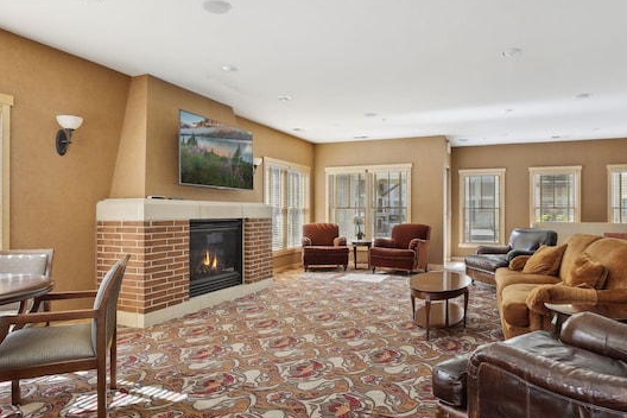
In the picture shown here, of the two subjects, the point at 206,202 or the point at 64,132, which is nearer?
the point at 64,132

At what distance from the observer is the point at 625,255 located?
313cm

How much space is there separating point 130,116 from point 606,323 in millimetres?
4700

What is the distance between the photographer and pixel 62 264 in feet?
13.9

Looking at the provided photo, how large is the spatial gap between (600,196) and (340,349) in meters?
7.52

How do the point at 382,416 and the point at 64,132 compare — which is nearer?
the point at 382,416

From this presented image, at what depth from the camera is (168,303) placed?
4.53 m

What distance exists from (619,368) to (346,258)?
623 cm

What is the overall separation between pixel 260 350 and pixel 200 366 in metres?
0.52

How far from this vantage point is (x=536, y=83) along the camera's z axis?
4.90 meters

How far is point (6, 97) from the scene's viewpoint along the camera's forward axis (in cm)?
376

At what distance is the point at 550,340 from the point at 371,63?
10.5 feet

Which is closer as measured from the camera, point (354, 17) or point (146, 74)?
point (354, 17)

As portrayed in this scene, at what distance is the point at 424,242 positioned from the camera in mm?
7370

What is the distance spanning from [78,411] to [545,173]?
29.6 feet

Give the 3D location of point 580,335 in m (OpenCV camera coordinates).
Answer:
(1.25, 0.59, 1.96)

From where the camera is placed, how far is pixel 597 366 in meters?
1.62

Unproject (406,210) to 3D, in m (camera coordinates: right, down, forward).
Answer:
(1.85, 0.03, 8.46)

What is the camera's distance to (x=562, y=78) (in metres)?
4.69

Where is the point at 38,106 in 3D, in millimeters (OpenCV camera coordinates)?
(-2477, -929, 4037)

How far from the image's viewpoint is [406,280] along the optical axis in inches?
267

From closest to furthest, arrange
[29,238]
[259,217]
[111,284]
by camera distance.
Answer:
[111,284] → [29,238] → [259,217]

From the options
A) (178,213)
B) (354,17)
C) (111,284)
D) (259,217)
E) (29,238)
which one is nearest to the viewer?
(111,284)
